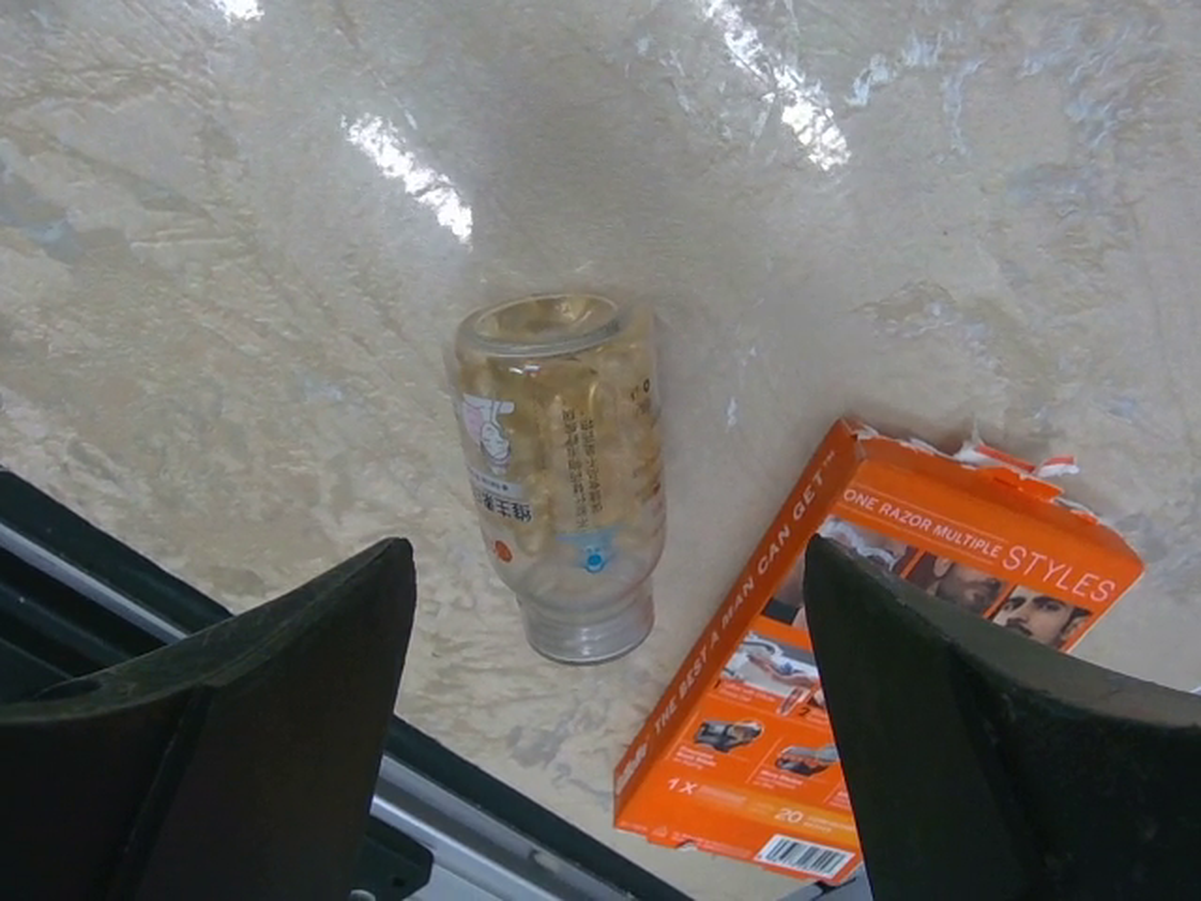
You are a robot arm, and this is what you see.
[request] Do you know how wide the pill bottle is, in m? Round it. Leave out the unit.
[reply] 0.05
[request] In three-dimensional space, how far apart are the flat box near [766, 710] and the tan pills near [565, 402], in m? Round it. Leave out the unit.
[reply] 0.14
[request] longest dimension the tan pills
(Unit: m) Round it. Leave out the unit.
[reply] 0.10
[request] What width must the gripper clear to close on the tan pills, in m? Round it. Leave out the unit.
[reply] 0.05
